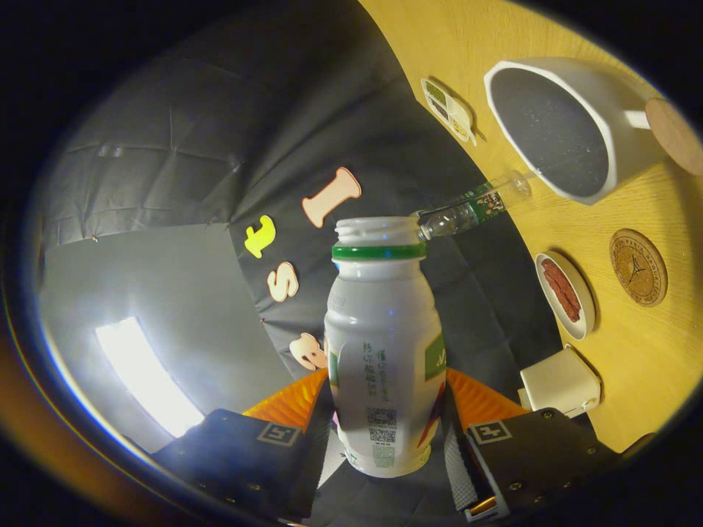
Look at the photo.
Pixel x=292, y=364 is at a depth of 1.23 metres.
From the viewpoint of this photo, the white juice bottle @ x=382, y=351 is 0.08 metres away.
Of pixel x=261, y=196 and pixel x=458, y=213, the one in front from the camera's view is pixel x=458, y=213.
